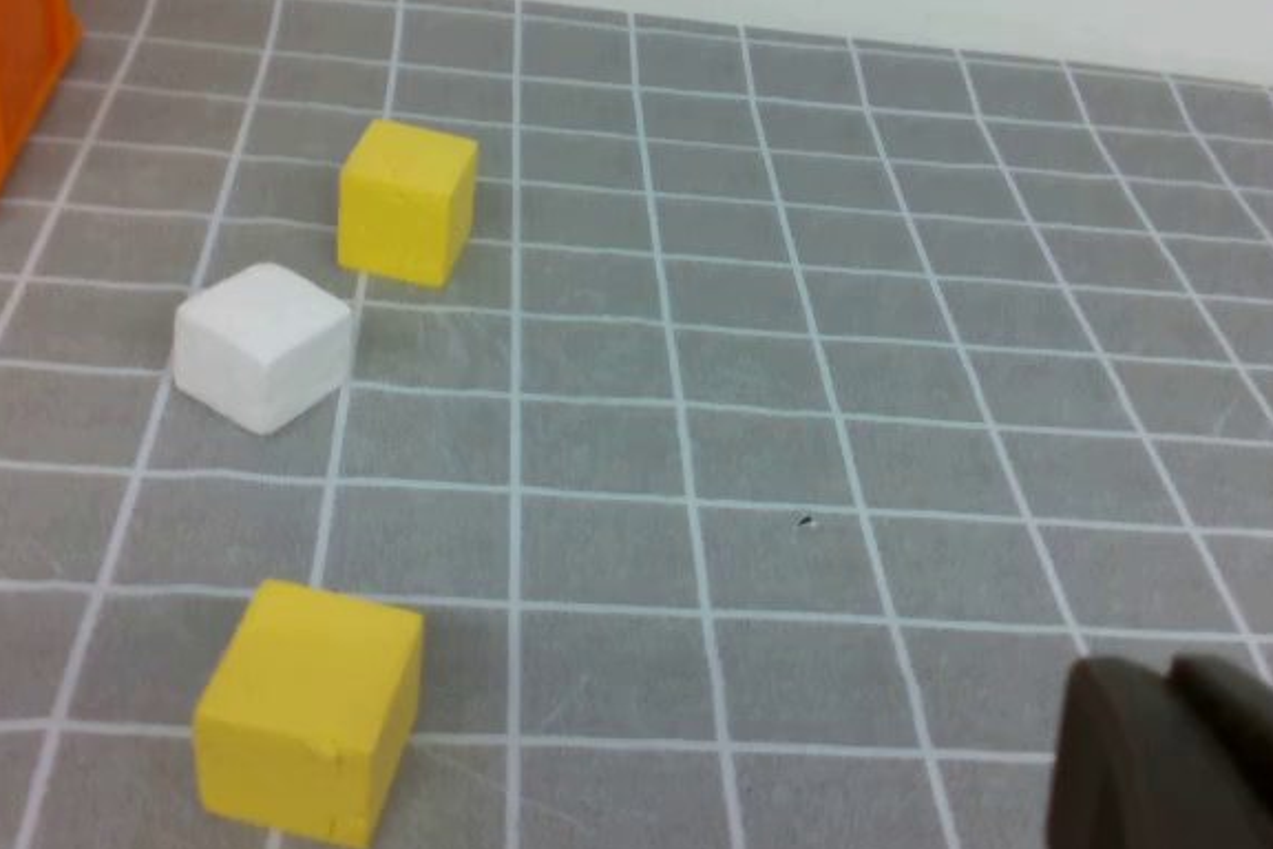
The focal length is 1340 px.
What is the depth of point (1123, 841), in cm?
9.7
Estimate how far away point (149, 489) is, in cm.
34.5
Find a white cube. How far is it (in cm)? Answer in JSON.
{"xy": [259, 339], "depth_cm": 35.3}
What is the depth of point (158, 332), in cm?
39.1
